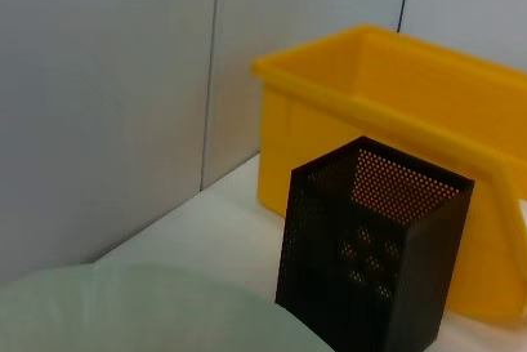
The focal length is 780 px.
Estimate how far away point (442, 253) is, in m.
0.43
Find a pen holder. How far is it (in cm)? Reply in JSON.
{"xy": [371, 257], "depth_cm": 40.5}
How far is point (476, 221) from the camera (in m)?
0.45
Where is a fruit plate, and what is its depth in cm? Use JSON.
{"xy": [9, 329], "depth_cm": 40.3}
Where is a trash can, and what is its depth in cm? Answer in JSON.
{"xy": [420, 110], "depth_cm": 60.1}
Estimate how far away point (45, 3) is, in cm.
41.9
